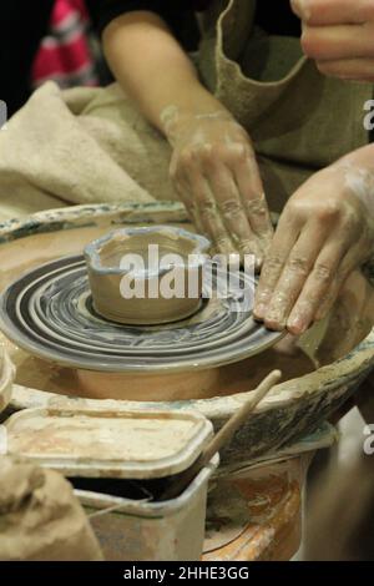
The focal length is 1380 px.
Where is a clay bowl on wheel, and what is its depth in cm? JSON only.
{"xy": [146, 274], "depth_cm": 156.9}
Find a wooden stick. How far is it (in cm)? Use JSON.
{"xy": [223, 435], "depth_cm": 126.6}
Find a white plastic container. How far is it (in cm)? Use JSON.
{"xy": [126, 461], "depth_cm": 124.0}
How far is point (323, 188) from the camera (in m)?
1.649
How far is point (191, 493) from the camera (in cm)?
124.9
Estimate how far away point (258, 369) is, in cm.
160.9
